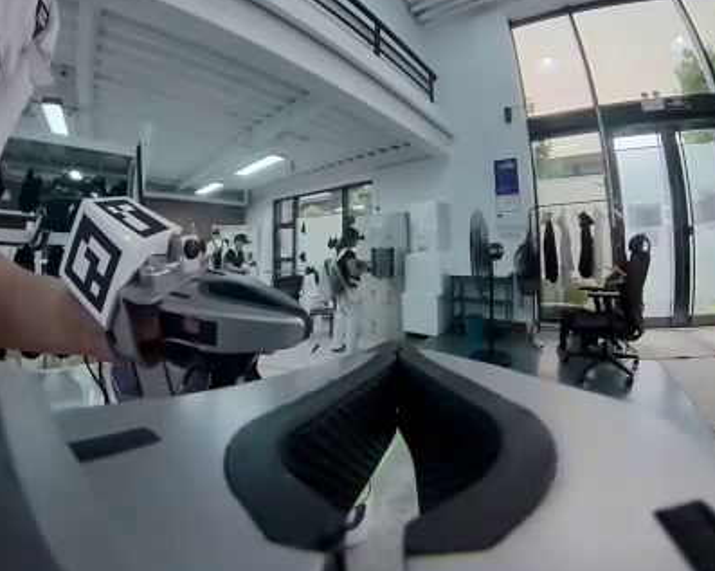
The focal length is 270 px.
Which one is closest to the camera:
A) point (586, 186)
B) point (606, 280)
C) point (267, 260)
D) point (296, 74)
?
point (296, 74)

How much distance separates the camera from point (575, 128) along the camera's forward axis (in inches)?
85.79

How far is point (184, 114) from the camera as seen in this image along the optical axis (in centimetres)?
244.4

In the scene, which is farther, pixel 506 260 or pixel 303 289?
pixel 303 289

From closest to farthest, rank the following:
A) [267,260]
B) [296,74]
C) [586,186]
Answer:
[296,74] < [586,186] < [267,260]

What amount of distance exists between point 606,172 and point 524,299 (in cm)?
175.5

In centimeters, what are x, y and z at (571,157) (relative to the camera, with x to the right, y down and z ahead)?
(247.5, -136.8, 231.8)

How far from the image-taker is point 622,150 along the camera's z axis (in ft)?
6.302

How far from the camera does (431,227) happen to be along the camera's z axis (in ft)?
10.217

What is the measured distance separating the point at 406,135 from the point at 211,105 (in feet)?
6.985

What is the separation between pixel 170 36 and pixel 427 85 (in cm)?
308.7

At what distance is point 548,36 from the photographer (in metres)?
2.040

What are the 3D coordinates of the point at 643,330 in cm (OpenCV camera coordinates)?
(208.0, 48.9, 143.7)

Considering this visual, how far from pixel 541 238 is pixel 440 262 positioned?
1194 mm

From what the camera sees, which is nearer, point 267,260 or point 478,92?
point 478,92

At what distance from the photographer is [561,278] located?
93.08 inches

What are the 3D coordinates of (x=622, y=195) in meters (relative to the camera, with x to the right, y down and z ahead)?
(2.874, -0.818, 2.036)

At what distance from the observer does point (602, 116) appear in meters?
1.929

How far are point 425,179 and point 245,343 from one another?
11.969ft

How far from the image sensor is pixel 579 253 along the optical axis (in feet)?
7.538

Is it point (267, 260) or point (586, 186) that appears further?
point (267, 260)

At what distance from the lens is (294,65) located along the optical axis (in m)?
1.441

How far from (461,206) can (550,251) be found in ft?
3.941
